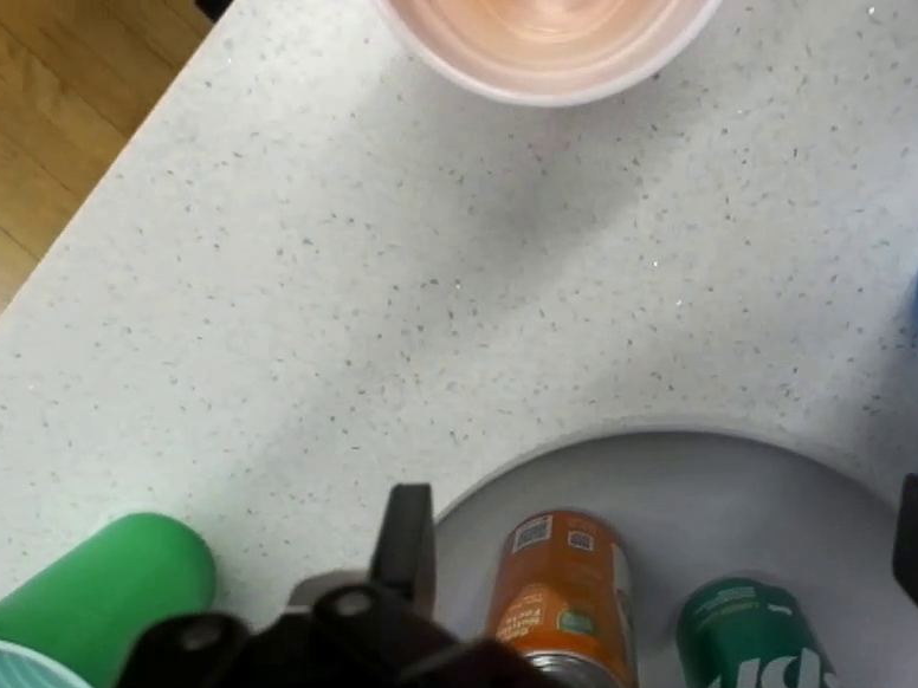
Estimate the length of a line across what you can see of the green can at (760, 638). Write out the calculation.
Physical size ≈ 5.7 cm
Edge pixels: (676, 638), (815, 638)
Size in the image = 815 - 676 = 139 px
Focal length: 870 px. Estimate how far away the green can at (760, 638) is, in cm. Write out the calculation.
Depth = focal length · physical size / size in the image = 870 · 5.7 / 139 = 35.7 cm
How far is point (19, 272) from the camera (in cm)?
133.6
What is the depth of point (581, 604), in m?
0.300
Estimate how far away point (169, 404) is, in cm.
36.4
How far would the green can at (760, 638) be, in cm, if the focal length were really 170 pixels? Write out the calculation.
Depth = focal length · physical size / size in the image = 170 · 5.7 / 139 = 7.0 cm
